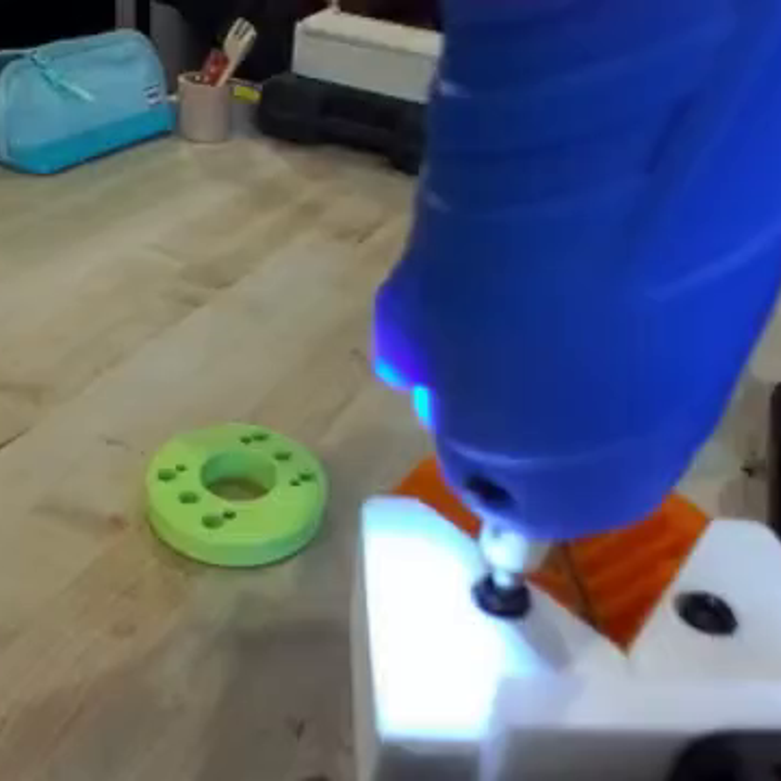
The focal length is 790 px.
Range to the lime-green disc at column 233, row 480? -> Around 0.418 m.
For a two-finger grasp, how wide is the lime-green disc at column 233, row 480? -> Close to 0.088 m.
